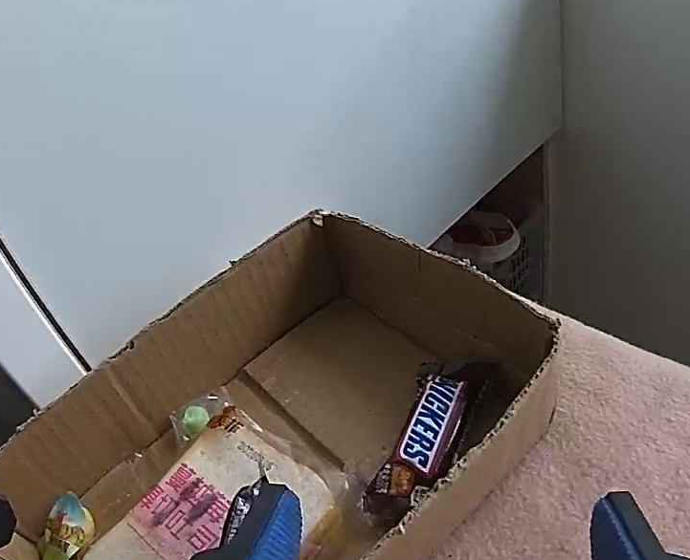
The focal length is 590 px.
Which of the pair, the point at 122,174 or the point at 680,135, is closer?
the point at 122,174

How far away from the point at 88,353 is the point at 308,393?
0.15 metres

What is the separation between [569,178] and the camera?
0.77 m

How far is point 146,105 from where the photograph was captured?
33.2cm

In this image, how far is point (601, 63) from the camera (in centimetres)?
63.0

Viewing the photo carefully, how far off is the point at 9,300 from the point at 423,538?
25.4 cm

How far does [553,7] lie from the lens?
616mm

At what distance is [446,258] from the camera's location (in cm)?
27.4

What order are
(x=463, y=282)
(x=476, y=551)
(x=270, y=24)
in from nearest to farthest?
(x=476, y=551)
(x=463, y=282)
(x=270, y=24)

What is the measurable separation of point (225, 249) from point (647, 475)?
1.007 ft

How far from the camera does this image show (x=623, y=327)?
84.4 centimetres

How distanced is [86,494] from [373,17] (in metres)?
0.39

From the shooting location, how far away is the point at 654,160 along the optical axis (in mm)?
651

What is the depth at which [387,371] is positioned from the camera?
312 mm

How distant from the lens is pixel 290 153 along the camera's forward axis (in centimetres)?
42.8

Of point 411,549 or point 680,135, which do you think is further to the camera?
point 680,135

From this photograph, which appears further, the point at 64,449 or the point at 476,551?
the point at 64,449

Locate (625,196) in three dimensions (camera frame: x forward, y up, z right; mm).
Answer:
(714, 119, 365)

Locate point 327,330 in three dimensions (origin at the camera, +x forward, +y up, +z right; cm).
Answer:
(34.5, -2.9, -1.0)

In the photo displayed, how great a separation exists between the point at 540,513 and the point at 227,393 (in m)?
0.18

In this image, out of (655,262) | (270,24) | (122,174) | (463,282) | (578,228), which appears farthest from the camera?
(578,228)

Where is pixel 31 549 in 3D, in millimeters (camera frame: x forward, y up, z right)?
(265, -138, -178)

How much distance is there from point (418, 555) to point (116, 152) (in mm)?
273
